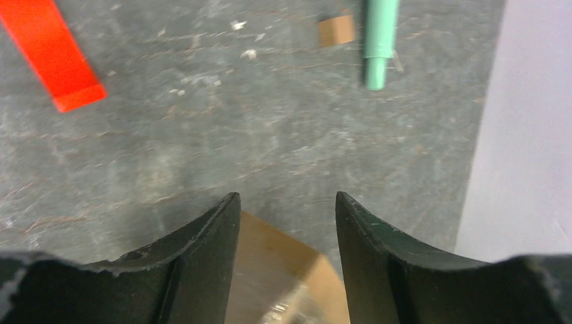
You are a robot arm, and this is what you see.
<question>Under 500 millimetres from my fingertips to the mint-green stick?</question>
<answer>Yes.</answer>
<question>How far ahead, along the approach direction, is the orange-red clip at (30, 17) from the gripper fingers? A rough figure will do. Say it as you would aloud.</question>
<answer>Eighty-one millimetres.</answer>
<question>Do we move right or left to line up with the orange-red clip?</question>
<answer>Left.</answer>
